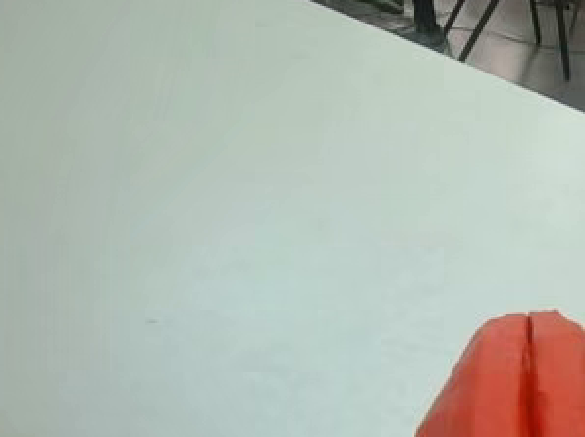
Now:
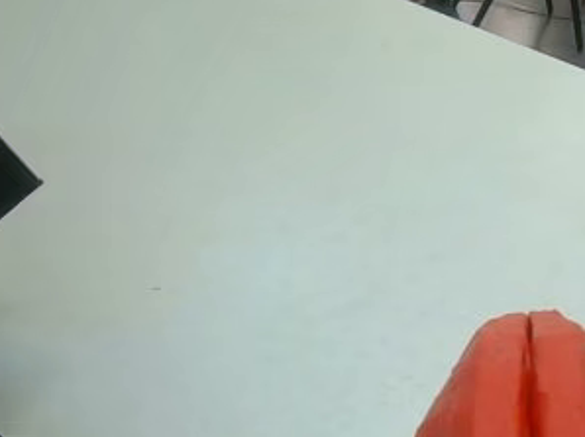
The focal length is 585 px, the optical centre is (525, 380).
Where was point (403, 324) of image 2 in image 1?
[392, 357]
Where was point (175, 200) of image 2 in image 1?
[170, 234]
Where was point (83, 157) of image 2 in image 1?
[79, 191]
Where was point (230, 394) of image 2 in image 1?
[222, 428]
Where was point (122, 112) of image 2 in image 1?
[118, 146]
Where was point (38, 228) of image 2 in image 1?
[34, 261]
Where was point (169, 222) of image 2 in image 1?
[164, 256]
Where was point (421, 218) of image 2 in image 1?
[410, 252]
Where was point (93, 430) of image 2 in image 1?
out of view
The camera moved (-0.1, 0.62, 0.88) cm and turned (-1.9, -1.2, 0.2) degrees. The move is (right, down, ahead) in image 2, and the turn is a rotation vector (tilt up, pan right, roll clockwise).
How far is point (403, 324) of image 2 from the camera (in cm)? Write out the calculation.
In image 1: (392, 357)
Lens distortion: small
With the camera's turn undone = (392, 357) rotated by (1.9, 1.2, -0.2) degrees = (404, 338)
Parallax in y = 338 - 324 = 14 px
Pixels from centre = 338 - 380 = -42 px
Depth = (focal length · move down - pixels from centre · move ahead) / parallax = (585 · 0.62 - (-42) · 0.88) / 14 = (362.7 - (-36.96)) / 14 = 399.66 / 14 = 28.5 cm
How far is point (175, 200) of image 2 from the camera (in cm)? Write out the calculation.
In image 1: (170, 234)
Lens distortion: small
With the camera's turn undone = (170, 234) rotated by (1.9, 1.2, -0.2) degrees = (183, 216)
Parallax in y = 216 - 200 = 16 px
Pixels from centre = 216 - 380 = -164 px
Depth = (focal length · move down - pixels from centre · move ahead) / parallax = (585 · 0.62 - (-164) · 0.88) / 16 = (362.7 - (-144.32)) / 16 = 507.02 / 16 = 31.7 cm
